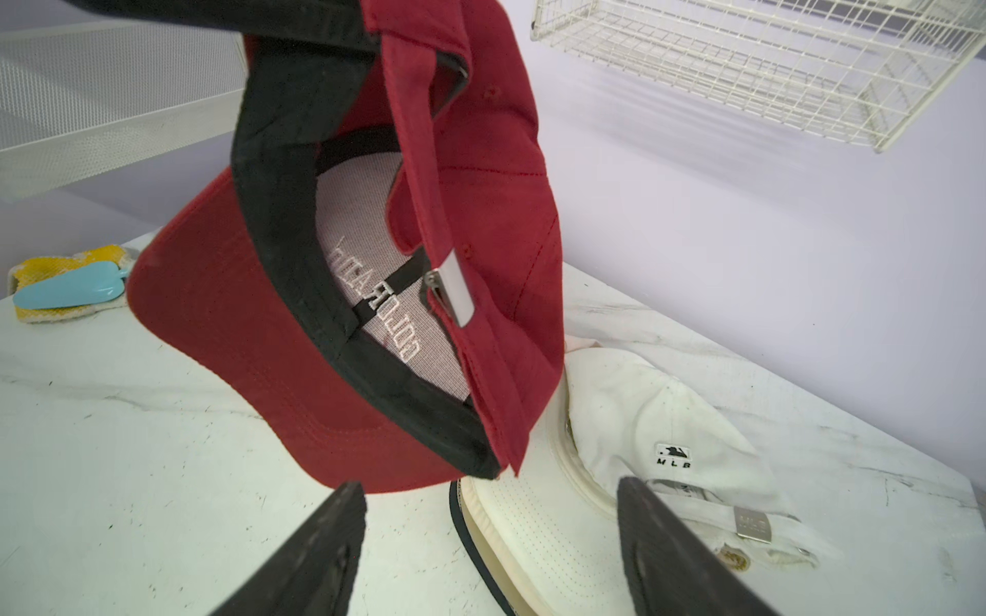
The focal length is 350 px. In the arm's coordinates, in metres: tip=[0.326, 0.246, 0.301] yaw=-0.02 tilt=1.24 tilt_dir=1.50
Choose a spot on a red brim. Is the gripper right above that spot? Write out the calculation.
Red brim: pixel (203, 298)
Spot straight below the gripper: (443, 606)
Error right in the picture ≈ -0.118 m
Error up in the picture ≈ 0.069 m
Picture right, in the arm's axes = (cos(yaw), sin(yaw)) = (cos(-0.02), sin(-0.02)) = (1.000, -0.020)
Picture up, in the arm's axes = (-sin(yaw), cos(yaw)) = (0.020, 1.000)
Move = error right · picture right + error up · picture up = -0.118 · (1.000, -0.020) + 0.069 · (0.020, 1.000) = (-0.117, 0.071) m
Target = tip + move = (0.326, 0.246) + (-0.117, 0.071) = (0.209, 0.317) m
Distance to move = √((-0.117)² + 0.071²) = 0.137 m
Lined up (within 0.02 m)? 0.137 ≥ 0.02, so no
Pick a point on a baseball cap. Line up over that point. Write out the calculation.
Baseball cap: pixel (624, 422)
Spot straight below the gripper: (443, 606)
Error right in the picture ≈ 0.168 m
Error up in the picture ≈ 0.133 m
Picture right, in the arm's axes = (cos(yaw), sin(yaw)) = (cos(-0.02), sin(-0.02)) = (1.000, -0.020)
Picture up, in the arm's axes = (-sin(yaw), cos(yaw)) = (0.020, 1.000)
Move = error right · picture right + error up · picture up = 0.168 · (1.000, -0.020) + 0.133 · (0.020, 1.000) = (0.171, 0.130) m
Target = tip + move = (0.326, 0.246) + (0.171, 0.130) = (0.497, 0.376) m
Distance to move = √(0.171² + 0.130²) = 0.215 m
Lined up to begin with (within 0.02 m)? 0.215 ≥ 0.02, so no
